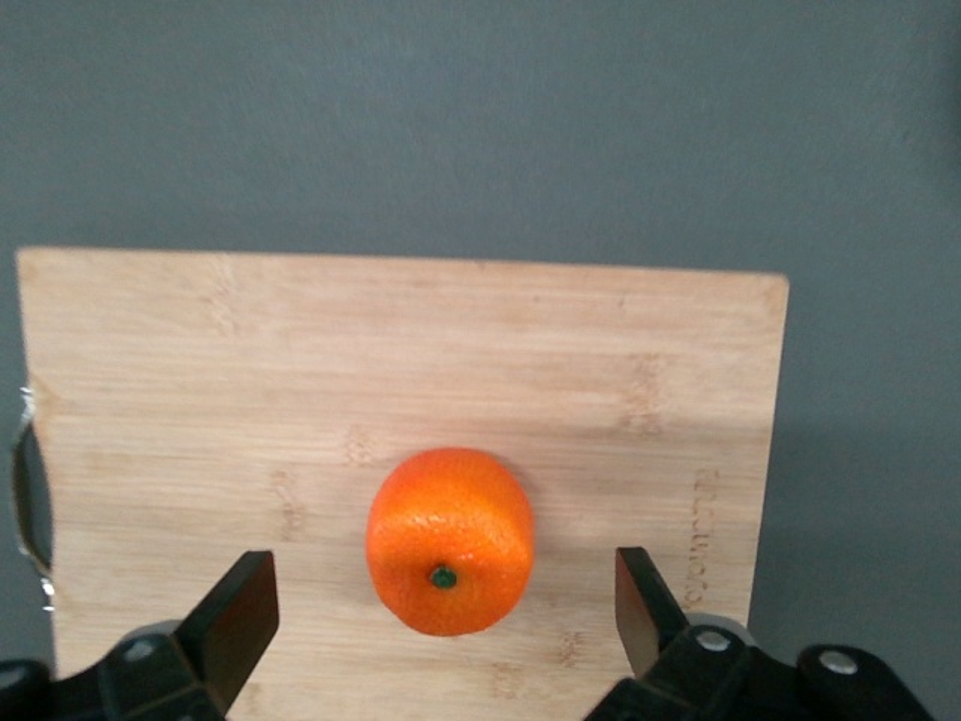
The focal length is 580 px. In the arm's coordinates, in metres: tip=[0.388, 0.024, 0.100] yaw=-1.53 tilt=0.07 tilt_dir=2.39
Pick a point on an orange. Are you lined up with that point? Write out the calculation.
Orange: at (452, 518)
Going straight down, the gripper lands at: (461, 526)
Offset right in the picture ≈ -0.003 m
Offset up in the picture ≈ 0.002 m
Picture right, in the arm's axes = (cos(yaw), sin(yaw)) = (cos(-1.53), sin(-1.53)) = (0.041, -0.999)
Picture up, in the arm's axes = (-sin(yaw), cos(yaw)) = (0.999, 0.041)
Move = offset right · picture right + offset up · picture up = -0.003 · (0.041, -0.999) + 0.002 · (0.999, 0.041) = (0.002, 0.003) m
Target = tip + move = (0.388, 0.024) + (0.002, 0.003) = (0.390, 0.027) m
Length of the move = √(0.002² + 0.003²) = 0.004 m
Lined up (within 0.02 m)? 0.004 < 0.02, so yes
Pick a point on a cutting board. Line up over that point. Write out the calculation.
Cutting board: at (231, 401)
Going straight down, the gripper lands at: (461, 526)
Offset right in the picture ≈ -0.107 m
Offset up in the picture ≈ 0.035 m
Picture right, in the arm's axes = (cos(yaw), sin(yaw)) = (cos(-1.53), sin(-1.53)) = (0.041, -0.999)
Picture up, in the arm's axes = (-sin(yaw), cos(yaw)) = (0.999, 0.041)
Move = offset right · picture right + offset up · picture up = -0.107 · (0.041, -0.999) + 0.035 · (0.999, 0.041) = (0.031, 0.108) m
Target = tip + move = (0.388, 0.024) + (0.031, 0.108) = (0.419, 0.132) m
Length of the move = √(0.031² + 0.108²) = 0.112 m
Lined up already (within 0.02 m)? 0.112 ≥ 0.02, so no
